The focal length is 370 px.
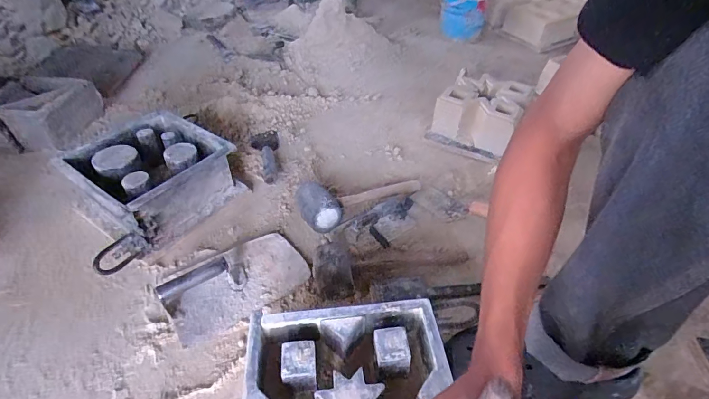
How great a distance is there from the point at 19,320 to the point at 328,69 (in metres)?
1.03

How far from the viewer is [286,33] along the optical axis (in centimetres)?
140.1

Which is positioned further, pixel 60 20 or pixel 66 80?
pixel 60 20

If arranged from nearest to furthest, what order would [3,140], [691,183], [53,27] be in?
[691,183]
[3,140]
[53,27]

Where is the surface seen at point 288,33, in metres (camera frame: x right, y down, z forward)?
(-0.245, -0.618, 1.396)

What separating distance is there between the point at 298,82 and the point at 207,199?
0.60 m

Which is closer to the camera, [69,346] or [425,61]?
[69,346]

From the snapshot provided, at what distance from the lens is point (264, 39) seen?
1.36m

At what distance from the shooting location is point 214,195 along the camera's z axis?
752 millimetres

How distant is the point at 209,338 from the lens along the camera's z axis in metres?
0.57

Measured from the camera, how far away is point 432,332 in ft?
1.49

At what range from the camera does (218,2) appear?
1617mm

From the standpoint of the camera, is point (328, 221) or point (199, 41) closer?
point (328, 221)

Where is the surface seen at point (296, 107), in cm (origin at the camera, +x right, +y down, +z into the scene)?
(-16.4, -26.1, 106.2)

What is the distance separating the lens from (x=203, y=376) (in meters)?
0.54

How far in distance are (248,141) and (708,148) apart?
866 mm

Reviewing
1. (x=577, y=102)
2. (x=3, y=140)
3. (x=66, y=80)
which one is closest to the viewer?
(x=577, y=102)

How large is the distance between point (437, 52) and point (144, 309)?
4.210ft

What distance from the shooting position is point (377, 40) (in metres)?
1.36

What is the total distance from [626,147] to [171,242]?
0.68m

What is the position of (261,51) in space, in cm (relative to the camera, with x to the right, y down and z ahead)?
(-31.9, -50.5, 127.7)

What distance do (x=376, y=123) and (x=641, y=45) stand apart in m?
0.83

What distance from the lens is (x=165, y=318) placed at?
0.59m
